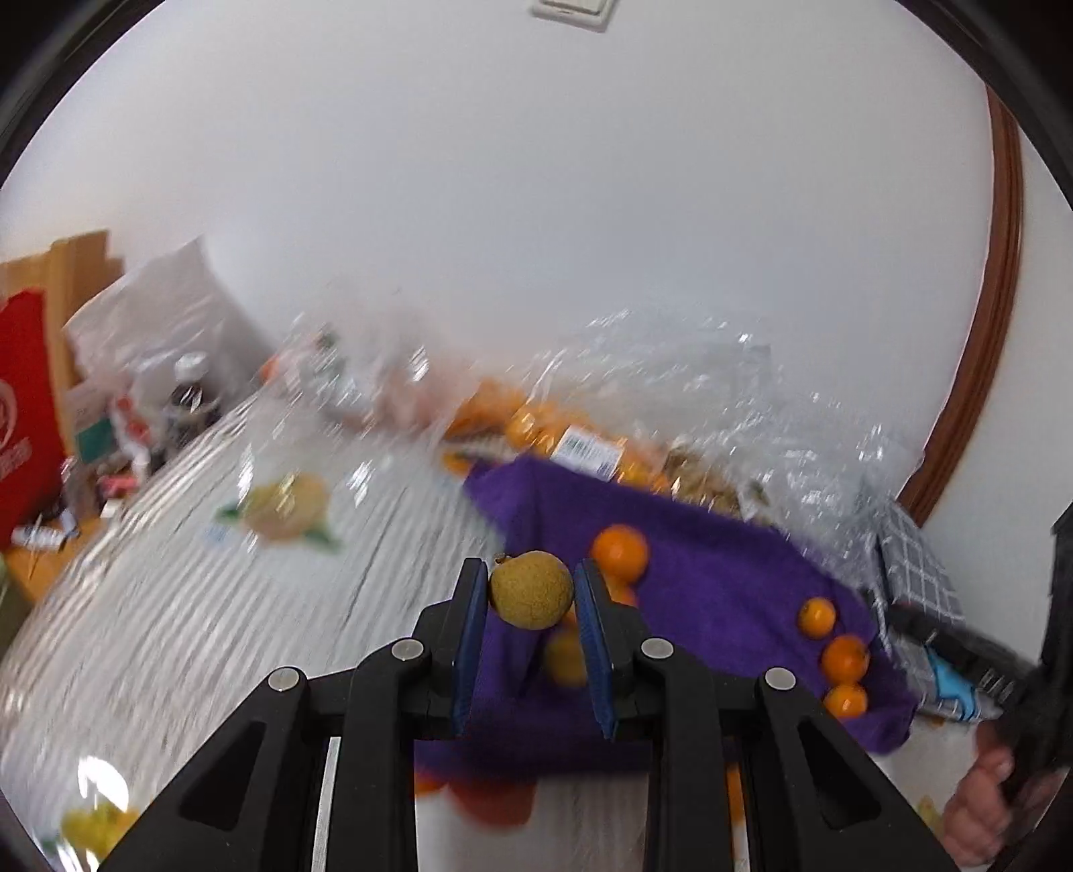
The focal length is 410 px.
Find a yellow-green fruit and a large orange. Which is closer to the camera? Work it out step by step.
Yellow-green fruit: pixel (530, 588), depth ≈ 11.1 cm
Large orange: pixel (620, 549), depth ≈ 25.8 cm
Comparison: 11.1 < 25.8
Closer: yellow-green fruit
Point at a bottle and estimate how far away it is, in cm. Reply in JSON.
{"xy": [192, 410], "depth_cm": 27.8}
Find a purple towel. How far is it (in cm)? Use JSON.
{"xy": [724, 588], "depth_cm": 29.3}
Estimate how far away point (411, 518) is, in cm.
26.6
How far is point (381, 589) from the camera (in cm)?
20.8
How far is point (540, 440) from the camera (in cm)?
38.3
